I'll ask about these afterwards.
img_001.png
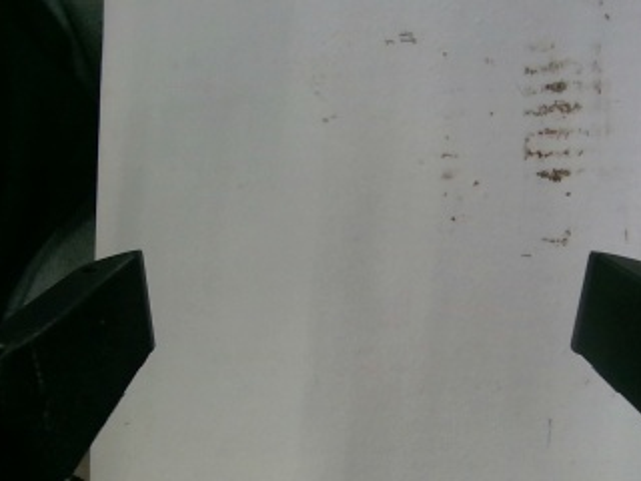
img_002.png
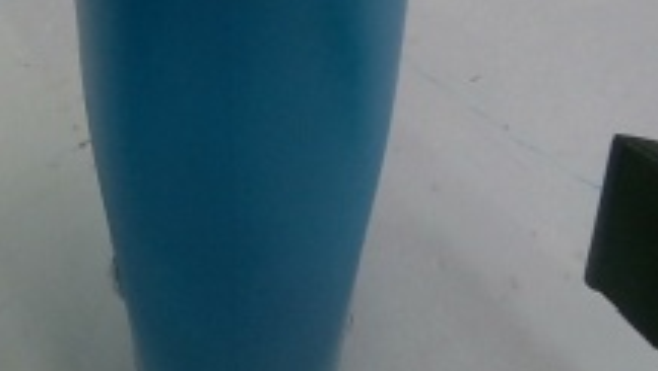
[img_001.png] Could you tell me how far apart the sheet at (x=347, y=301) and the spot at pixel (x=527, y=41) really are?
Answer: 6.4 inches
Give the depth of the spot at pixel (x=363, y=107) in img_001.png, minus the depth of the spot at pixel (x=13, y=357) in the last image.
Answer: 2.6 inches
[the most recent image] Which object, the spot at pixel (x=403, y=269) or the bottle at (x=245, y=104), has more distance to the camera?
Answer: the spot at pixel (x=403, y=269)
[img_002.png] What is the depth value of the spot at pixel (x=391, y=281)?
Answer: 7.4 inches
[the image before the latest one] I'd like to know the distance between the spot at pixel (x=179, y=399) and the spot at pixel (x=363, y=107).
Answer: 7.1 inches
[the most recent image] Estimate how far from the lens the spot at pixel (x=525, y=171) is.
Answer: 8.6 inches
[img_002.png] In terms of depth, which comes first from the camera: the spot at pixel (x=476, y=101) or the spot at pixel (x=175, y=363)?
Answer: the spot at pixel (x=175, y=363)
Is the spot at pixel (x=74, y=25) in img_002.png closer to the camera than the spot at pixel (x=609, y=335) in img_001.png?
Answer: no
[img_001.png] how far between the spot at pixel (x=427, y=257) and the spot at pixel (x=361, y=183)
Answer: 2.0 inches
